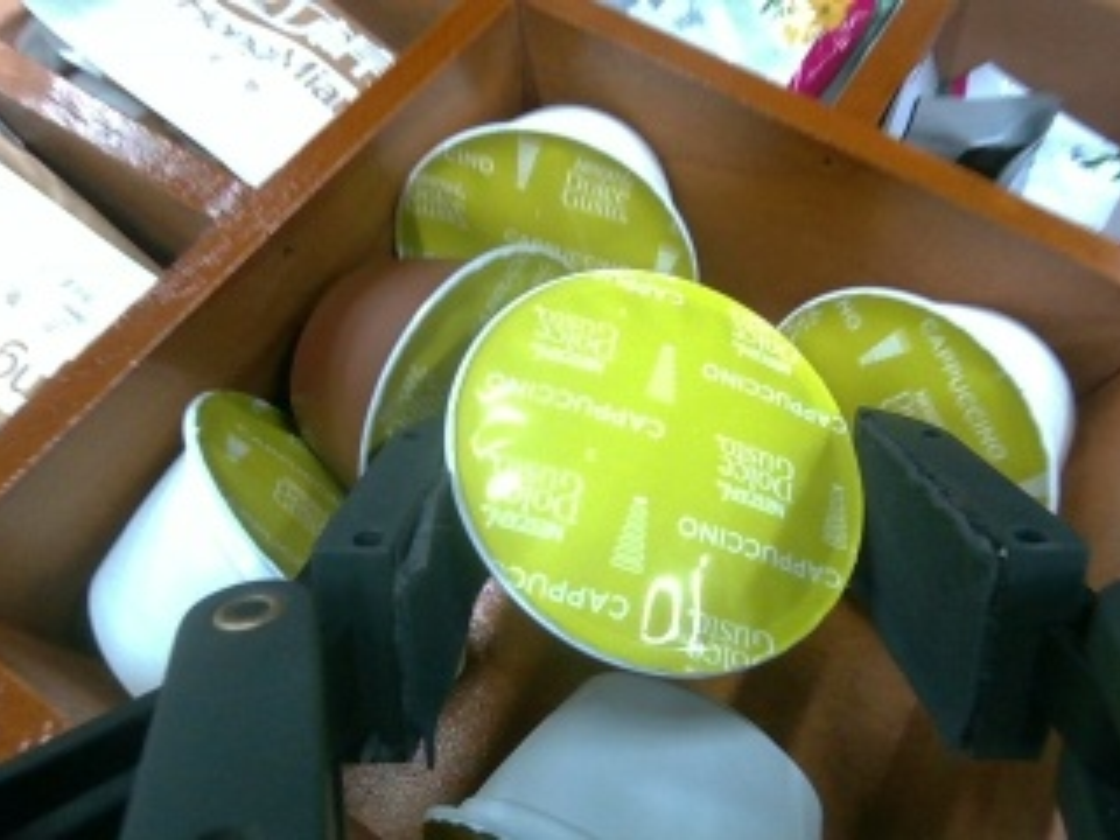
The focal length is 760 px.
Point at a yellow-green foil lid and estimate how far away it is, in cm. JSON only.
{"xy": [904, 362], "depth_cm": 11.2}
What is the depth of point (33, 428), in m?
0.09
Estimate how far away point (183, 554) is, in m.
0.09
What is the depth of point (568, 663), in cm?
12.9
